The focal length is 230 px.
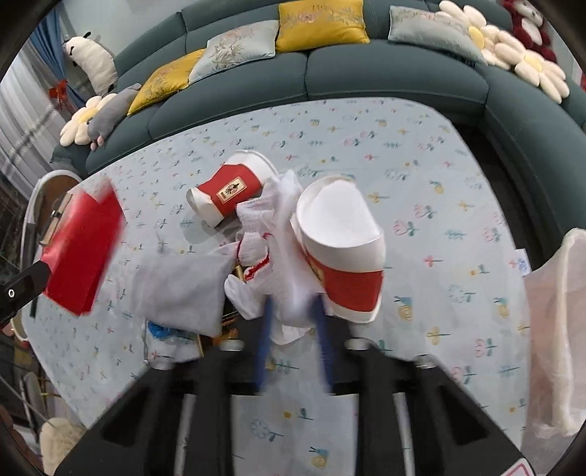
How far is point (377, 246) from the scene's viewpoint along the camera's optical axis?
0.10 m

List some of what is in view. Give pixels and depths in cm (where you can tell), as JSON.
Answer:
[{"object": "grey pouch", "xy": [180, 286], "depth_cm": 17.3}, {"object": "blue scrap", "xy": [161, 330], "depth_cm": 17.6}, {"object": "white trash bag", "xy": [553, 330]}]

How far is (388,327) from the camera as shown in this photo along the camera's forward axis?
0.15 m

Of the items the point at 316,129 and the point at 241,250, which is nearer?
the point at 241,250

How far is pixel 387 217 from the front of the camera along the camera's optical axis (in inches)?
7.74

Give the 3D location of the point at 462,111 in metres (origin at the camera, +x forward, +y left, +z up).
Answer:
(0.551, -0.618, 0.499)

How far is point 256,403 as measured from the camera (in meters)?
0.14

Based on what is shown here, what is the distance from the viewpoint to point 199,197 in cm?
20.2

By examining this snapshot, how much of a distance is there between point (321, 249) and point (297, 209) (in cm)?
2.3

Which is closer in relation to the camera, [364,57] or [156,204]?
[156,204]

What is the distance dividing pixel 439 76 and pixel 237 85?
712 millimetres

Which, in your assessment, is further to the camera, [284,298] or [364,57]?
[364,57]

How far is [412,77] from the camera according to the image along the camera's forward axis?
1.688ft

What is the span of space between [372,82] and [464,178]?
58.1 centimetres

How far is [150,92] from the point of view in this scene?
0.76 m

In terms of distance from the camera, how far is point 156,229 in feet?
0.86

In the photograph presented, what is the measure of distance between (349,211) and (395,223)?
0.11 meters

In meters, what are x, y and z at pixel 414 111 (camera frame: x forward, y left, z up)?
(0.276, -0.189, 0.214)
